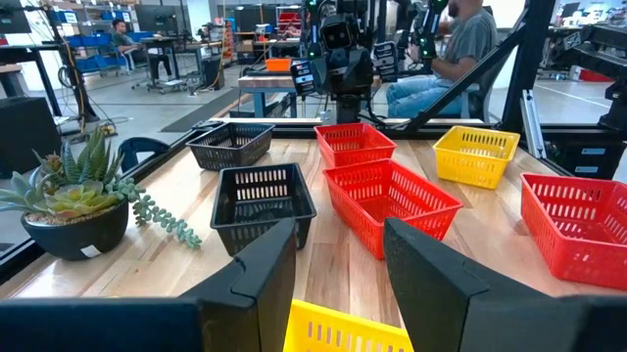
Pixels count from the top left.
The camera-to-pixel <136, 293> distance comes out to 314 mm.
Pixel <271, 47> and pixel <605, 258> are 3907 mm apart.
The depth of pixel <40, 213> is 331 mm.
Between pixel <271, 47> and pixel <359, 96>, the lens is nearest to pixel <359, 96>.
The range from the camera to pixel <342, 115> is 659 mm.
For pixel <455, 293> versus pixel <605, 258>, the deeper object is pixel <605, 258>.
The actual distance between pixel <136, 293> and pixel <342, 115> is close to 484 mm.
